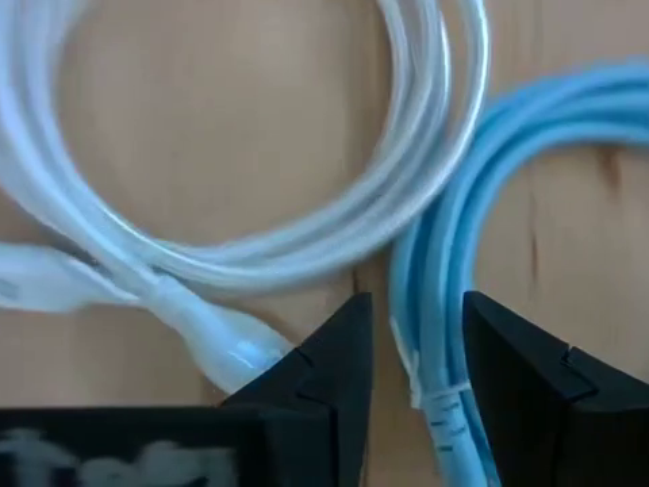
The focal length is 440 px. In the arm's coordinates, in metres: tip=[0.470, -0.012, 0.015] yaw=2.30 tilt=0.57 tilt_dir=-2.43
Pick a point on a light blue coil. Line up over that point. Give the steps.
Light blue coil: at (605, 203)
Spot straight below the gripper: (423, 318)
Error right in the picture ~ 0.061 m
Error up in the picture ~ 0.037 m
Picture right, in the arm's axes = (cos(yaw), sin(yaw)) = (cos(2.30), sin(2.30)) = (-0.666, 0.746)
Picture up, in the arm's axes = (-sin(yaw), cos(yaw)) = (-0.746, -0.666)
Move = error right * picture right + error up * picture up = 0.061 * (-0.666, 0.746) + 0.037 * (-0.746, -0.666) = (-0.068, 0.021) m
Goal = tip + move = (0.470, -0.012) + (-0.068, 0.021) = (0.402, 0.009) m
Length of the move = sqrt((-0.068)**2 + 0.021**2) = 0.071 m
Lined up already (within 0.02 m)? 0.071 >= 0.02, so no
